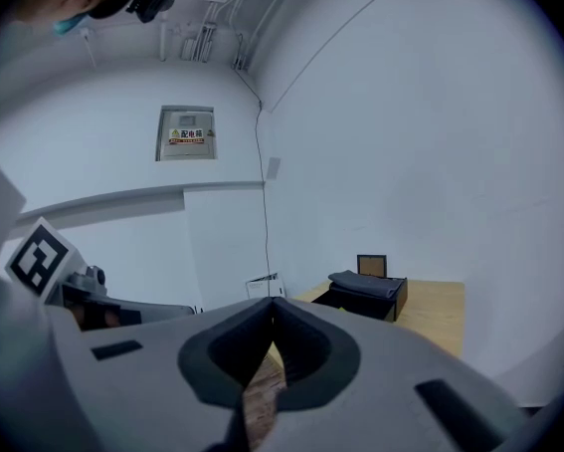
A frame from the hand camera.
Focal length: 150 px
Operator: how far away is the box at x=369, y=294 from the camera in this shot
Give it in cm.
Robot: 40.3 centimetres
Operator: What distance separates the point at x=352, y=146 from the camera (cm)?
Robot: 66.7 centimetres
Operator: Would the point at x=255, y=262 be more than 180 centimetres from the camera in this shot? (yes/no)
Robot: no
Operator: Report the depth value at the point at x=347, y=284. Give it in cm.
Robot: 48.2 centimetres
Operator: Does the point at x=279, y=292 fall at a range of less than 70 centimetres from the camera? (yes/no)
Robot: no
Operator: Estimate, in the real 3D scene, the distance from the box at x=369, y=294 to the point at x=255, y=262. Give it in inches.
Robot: 36.0 inches
